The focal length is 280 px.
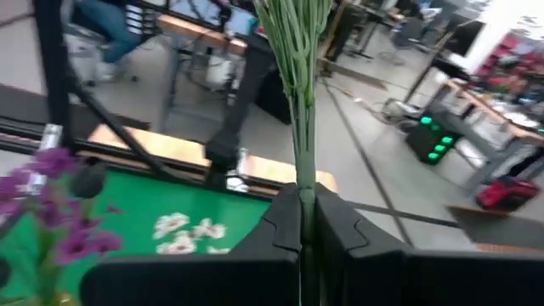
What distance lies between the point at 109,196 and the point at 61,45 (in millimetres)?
344

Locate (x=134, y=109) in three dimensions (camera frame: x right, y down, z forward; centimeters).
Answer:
(-116.8, -36.0, 235.9)

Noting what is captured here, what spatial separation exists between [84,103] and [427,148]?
157.96 inches

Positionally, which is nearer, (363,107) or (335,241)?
(335,241)

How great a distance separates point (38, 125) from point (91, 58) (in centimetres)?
200.7

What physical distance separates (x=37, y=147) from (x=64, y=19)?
390 mm

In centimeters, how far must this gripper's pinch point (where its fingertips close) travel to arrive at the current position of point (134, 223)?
62.7

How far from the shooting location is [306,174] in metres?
0.10

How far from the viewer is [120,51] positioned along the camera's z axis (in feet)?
7.74

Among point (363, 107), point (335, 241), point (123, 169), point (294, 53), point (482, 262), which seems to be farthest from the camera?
point (363, 107)

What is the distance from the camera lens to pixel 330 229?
7.0cm

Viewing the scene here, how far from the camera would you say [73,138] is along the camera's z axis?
2.190 feet

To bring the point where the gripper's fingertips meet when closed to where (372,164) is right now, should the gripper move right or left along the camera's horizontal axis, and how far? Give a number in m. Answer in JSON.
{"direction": "right", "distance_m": 1.171}

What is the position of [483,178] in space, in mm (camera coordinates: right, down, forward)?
(2550, 335, 3270)

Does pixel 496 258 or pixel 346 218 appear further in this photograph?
pixel 346 218

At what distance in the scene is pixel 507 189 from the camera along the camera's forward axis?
3045mm

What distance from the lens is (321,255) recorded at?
3.15 inches

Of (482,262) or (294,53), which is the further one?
(294,53)

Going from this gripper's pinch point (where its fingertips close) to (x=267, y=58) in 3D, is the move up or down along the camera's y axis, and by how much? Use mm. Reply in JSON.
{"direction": "up", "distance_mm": 233}

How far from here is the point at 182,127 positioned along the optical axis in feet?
7.65

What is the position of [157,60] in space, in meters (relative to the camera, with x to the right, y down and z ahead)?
(-1.314, -1.050, 3.191)

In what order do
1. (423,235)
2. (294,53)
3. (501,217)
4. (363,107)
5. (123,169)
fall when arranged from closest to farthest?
1. (294,53)
2. (123,169)
3. (423,235)
4. (501,217)
5. (363,107)

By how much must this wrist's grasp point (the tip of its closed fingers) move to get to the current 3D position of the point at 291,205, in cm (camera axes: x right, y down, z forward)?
(-0.4, -0.2, -2.6)

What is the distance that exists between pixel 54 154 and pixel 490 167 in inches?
159.78

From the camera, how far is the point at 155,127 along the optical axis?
2259mm

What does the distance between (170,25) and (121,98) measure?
1.04m

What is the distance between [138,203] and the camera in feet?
2.20
